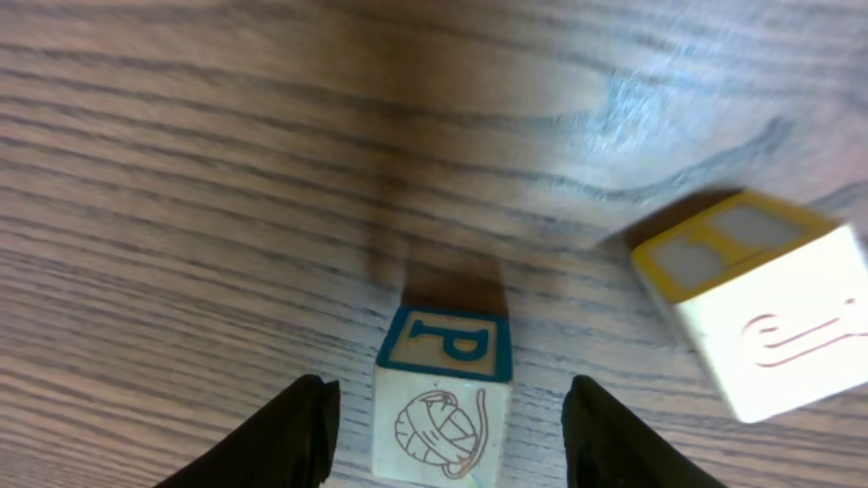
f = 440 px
Q: Distance and direction, both horizontal and vertical, from the gripper's aim to the white cube at pixel column 444, row 358, in mm? Reply in plain English.
A: The in-plane displacement between the gripper axis and the white cube at pixel column 444, row 358 amounts to 3 millimetres to the right and 8 millimetres up.
Q: From the jaws, how far left or right is the ball drawing at pixel column 441, row 439, in mm? Reply in plain English.
A: With respect to the gripper tips, the lateral displacement of the ball drawing at pixel column 441, row 439 is 2 millimetres to the right.
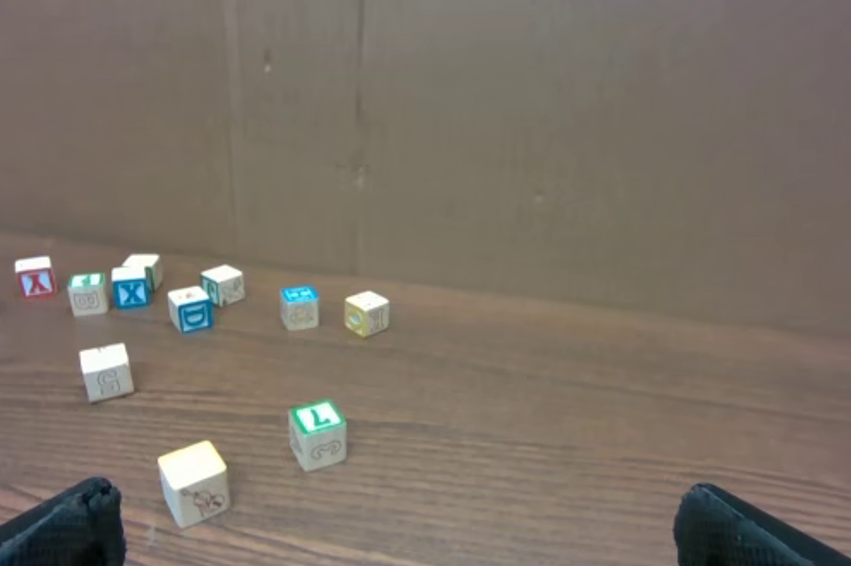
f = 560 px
Q: From the jaws, how far left or right is the pale wooden cube at pixel column 366, row 306, in mm? Reply in plain English.
A: With respect to the gripper tips, the lateral displacement of the pale wooden cube at pixel column 366, row 306 is 45 millimetres to the left.
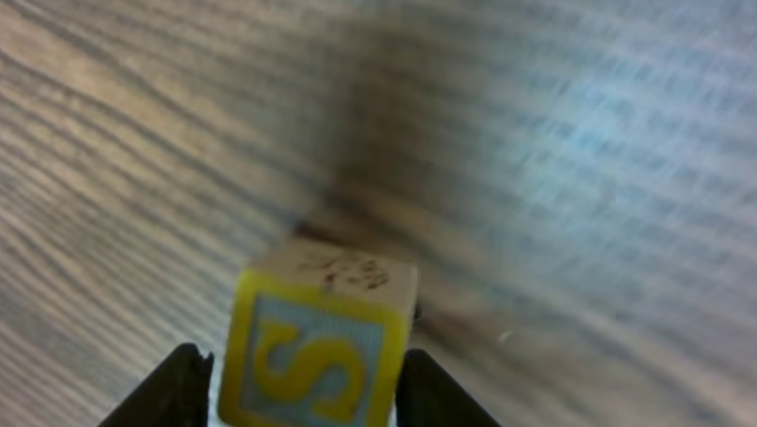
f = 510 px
Q: From the jaws, how far left or right is the small wooden cube at pixel column 326, row 297, in mm? Reply in plain English.
A: With respect to the gripper tips, the lateral displacement of the small wooden cube at pixel column 326, row 297 is 2 millimetres to the right.
